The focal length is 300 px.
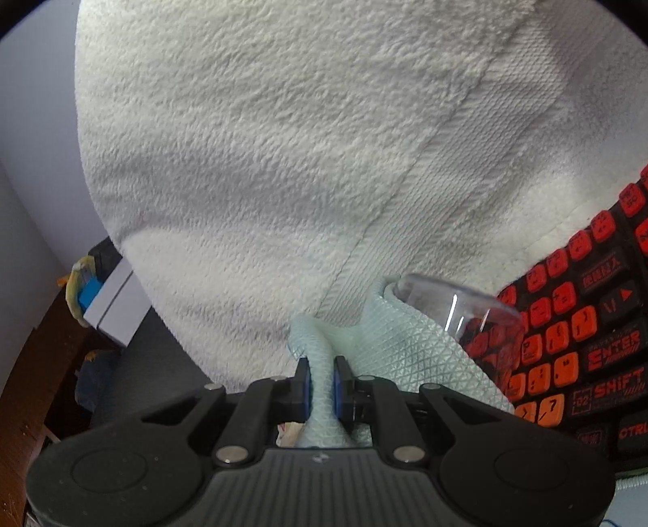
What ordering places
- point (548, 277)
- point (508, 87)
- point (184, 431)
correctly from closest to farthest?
point (184, 431)
point (508, 87)
point (548, 277)

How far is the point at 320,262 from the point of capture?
9.49 inches

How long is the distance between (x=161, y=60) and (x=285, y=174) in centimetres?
12.5

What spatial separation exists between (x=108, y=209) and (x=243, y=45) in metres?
0.262

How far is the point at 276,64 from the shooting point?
138 millimetres

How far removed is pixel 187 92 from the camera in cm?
15.4

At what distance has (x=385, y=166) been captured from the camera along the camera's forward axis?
171 mm

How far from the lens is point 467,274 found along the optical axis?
0.686 ft

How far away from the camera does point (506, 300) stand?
0.171 m

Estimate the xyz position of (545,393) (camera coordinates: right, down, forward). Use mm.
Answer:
(112, 50, 113)

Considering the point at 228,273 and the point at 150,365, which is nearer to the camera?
the point at 228,273

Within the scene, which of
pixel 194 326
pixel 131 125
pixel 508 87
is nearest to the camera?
pixel 508 87

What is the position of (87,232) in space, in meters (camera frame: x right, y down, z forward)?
(-1.165, -0.306, 1.145)

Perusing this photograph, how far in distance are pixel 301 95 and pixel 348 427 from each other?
0.176 metres

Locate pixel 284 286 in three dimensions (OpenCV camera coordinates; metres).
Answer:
(-0.032, -0.006, 0.261)

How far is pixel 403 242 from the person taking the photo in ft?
0.676

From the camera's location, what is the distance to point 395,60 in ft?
0.393

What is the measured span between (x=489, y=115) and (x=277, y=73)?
0.124 meters

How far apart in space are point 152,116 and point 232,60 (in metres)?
0.079

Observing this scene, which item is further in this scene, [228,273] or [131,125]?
[228,273]

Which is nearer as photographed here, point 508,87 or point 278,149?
point 508,87

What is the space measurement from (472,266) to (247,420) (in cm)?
19.7

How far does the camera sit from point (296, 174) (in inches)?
7.40
